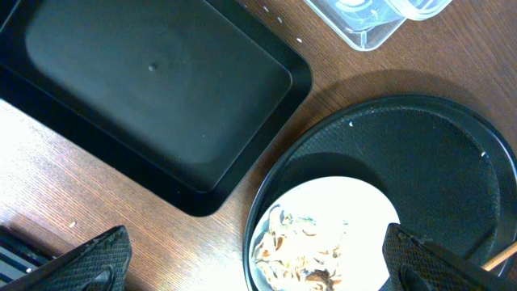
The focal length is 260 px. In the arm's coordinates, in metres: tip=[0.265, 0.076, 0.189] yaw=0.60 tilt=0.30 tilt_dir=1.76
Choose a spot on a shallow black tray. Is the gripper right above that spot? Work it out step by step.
Shallow black tray: pixel (162, 80)
Where the gripper would land: (236, 143)
Gap right in the picture ~ -0.076 m
Gap up in the picture ~ 0.066 m
Picture right, in the arm's axes = (cos(yaw), sin(yaw)) = (cos(0.60), sin(0.60)) = (0.825, 0.565)
Picture up, in the arm's axes = (-sin(yaw), cos(yaw)) = (-0.565, 0.825)
Move = gap right * picture right + gap up * picture up = -0.076 * (0.825, 0.565) + 0.066 * (-0.565, 0.825) = (-0.100, 0.012) m
New position = tip + move = (0.265, 0.076) + (-0.100, 0.012) = (0.165, 0.088) m
Distance to move = sqrt((-0.100)**2 + 0.012**2) = 0.101 m
Lined up (within 0.02 m)? 0.101 >= 0.02, so no
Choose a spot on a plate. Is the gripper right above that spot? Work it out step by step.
Plate: pixel (333, 199)
Where the gripper would land: (236, 143)
Gap right in the picture ~ 0.113 m
Gap up in the picture ~ -0.068 m
Picture right, in the arm's axes = (cos(yaw), sin(yaw)) = (cos(0.60), sin(0.60)) = (0.825, 0.565)
Picture up, in the arm's axes = (-sin(yaw), cos(yaw)) = (-0.565, 0.825)
Move = gap right * picture right + gap up * picture up = 0.113 * (0.825, 0.565) + (-0.068) * (-0.565, 0.825) = (0.132, 0.008) m
New position = tip + move = (0.265, 0.076) + (0.132, 0.008) = (0.397, 0.084) m
Distance to move = sqrt(0.132**2 + 0.008**2) = 0.132 m
Lined up (within 0.02 m)? 0.132 >= 0.02, so no
